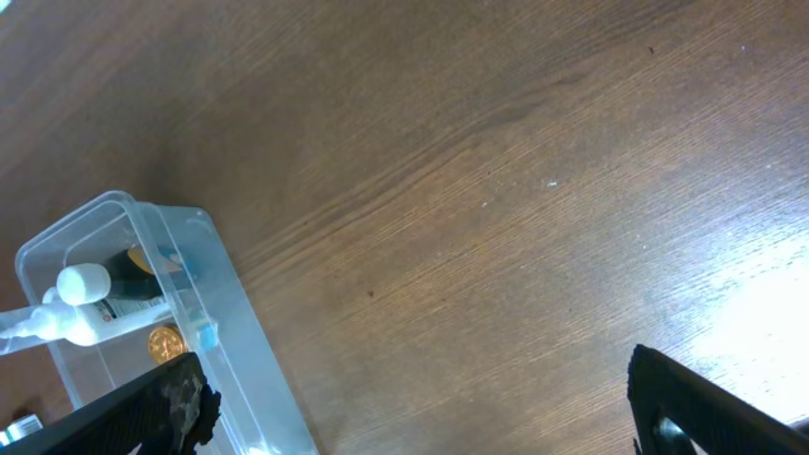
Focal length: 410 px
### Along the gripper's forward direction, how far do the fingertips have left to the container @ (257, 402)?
about 7.2 inches

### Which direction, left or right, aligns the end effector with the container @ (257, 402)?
left

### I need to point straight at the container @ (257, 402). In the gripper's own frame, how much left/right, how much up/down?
4.9 inches left / 8.4 inches down

